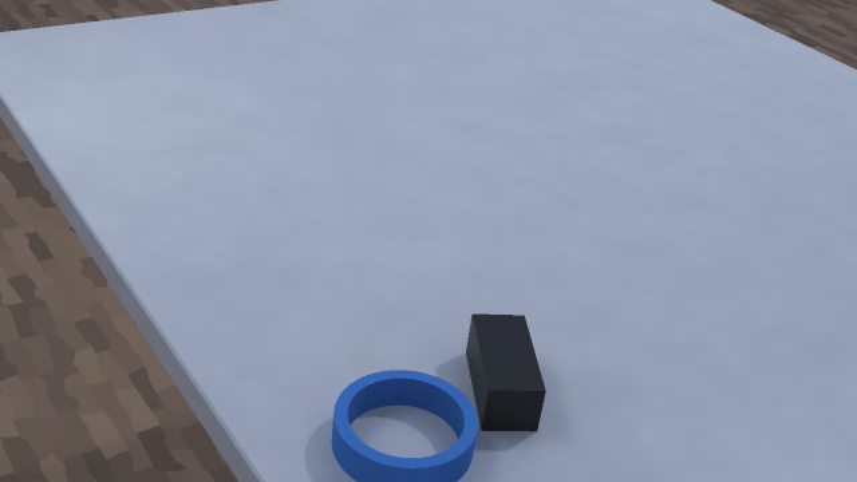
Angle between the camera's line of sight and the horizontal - 32 degrees
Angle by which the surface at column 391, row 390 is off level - 90 degrees
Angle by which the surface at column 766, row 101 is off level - 0 degrees
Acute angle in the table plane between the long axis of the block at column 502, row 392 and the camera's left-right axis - 85 degrees
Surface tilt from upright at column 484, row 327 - 90 degrees
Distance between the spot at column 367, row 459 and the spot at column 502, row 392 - 4 inches
